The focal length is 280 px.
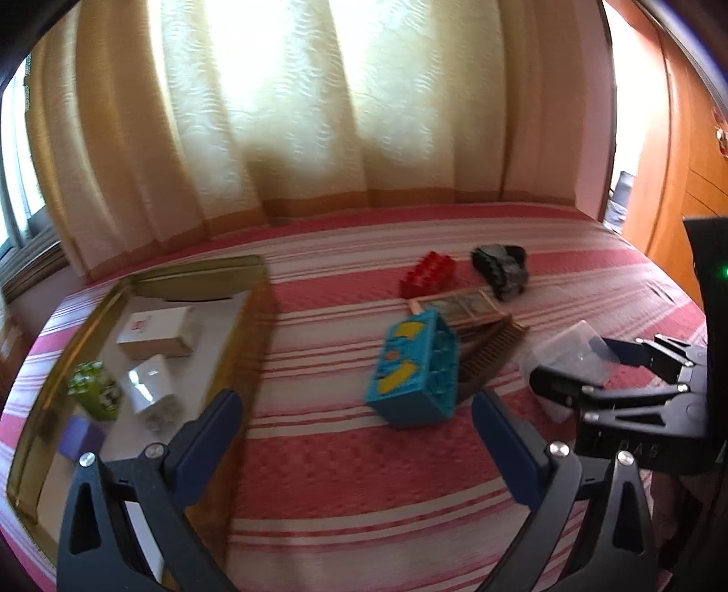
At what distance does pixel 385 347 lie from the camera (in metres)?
0.174

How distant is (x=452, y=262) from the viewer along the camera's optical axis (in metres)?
0.263

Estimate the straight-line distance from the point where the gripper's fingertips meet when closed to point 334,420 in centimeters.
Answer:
5.0

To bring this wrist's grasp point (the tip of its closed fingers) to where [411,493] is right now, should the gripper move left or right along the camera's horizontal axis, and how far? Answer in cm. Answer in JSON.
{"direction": "right", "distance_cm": 3.0}

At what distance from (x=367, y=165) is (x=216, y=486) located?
16.82 inches

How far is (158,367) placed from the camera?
6.56 inches

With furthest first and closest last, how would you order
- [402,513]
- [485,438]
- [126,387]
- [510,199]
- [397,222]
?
[510,199]
[397,222]
[126,387]
[402,513]
[485,438]

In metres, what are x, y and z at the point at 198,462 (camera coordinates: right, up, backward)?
(-0.050, -0.048, -0.068)

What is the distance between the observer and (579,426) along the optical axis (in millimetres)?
95

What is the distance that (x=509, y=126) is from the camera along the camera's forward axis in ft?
1.151

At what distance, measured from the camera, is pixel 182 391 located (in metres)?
0.176

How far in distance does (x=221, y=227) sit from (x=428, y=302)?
0.334 metres

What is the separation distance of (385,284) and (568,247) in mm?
313

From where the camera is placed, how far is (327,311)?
0.813 ft

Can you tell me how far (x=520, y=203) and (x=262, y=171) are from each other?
0.475 metres

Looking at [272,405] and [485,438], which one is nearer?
[485,438]

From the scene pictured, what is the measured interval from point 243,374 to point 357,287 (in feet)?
0.479

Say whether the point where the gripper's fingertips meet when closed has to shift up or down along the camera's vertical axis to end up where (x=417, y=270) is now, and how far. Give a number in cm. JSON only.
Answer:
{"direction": "up", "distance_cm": 7.3}

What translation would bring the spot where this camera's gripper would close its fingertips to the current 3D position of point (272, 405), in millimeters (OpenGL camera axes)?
(-56, -29, -44)

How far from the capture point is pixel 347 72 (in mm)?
279

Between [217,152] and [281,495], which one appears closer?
[281,495]

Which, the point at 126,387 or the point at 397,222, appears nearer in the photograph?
the point at 126,387

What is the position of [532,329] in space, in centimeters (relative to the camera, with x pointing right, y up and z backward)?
(15.6, -1.5, -21.0)

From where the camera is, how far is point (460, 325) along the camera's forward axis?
0.201 m

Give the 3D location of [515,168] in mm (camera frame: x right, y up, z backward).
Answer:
(296, 266, -405)

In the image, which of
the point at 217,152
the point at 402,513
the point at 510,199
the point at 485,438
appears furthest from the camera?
the point at 510,199

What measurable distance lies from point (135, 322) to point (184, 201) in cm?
22.6
